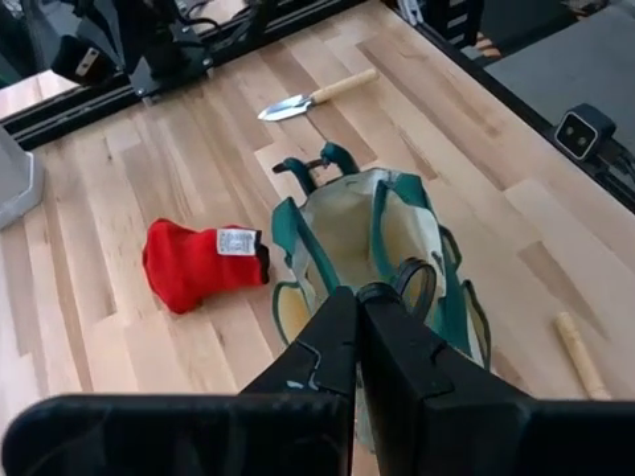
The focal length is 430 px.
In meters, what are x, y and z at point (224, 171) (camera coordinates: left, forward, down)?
(0.123, 0.568, -0.088)

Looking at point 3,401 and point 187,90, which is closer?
point 3,401

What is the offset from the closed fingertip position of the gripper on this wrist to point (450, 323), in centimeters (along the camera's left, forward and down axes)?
(-7.2, 15.6, 3.3)

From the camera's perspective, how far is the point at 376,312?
8.9 centimetres

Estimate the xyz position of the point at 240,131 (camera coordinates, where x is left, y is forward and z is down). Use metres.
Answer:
(0.109, 0.604, -0.150)

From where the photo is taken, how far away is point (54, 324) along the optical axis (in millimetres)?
480

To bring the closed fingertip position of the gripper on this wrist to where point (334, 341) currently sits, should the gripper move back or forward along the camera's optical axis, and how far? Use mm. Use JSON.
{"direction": "back", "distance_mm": 34}

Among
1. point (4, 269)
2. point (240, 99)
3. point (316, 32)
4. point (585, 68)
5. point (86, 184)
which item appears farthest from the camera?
point (585, 68)

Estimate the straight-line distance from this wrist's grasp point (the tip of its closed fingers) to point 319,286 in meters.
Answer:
0.202

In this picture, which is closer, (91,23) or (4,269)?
(91,23)

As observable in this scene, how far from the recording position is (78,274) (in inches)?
20.18

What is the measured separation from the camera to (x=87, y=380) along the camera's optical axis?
0.441 m

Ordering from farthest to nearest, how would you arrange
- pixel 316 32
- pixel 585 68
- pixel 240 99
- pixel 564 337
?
pixel 585 68, pixel 316 32, pixel 240 99, pixel 564 337

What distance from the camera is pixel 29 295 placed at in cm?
50.5

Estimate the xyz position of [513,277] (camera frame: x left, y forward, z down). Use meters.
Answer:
(-0.201, 0.436, 0.040)

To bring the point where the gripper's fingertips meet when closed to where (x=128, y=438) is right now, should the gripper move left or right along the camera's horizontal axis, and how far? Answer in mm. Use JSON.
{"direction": "left", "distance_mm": 26}

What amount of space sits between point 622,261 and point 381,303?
0.446 meters

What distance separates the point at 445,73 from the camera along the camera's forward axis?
0.609m

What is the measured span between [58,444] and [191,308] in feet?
1.450

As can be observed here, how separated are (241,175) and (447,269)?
0.340 m

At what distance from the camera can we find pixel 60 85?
2.336 ft

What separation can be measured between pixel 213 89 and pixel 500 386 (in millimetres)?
678

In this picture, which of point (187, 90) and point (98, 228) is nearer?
point (98, 228)

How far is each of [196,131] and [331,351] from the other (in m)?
0.598

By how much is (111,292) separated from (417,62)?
1.700 ft

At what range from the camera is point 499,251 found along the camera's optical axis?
45.3cm

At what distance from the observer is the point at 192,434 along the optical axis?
0.035m
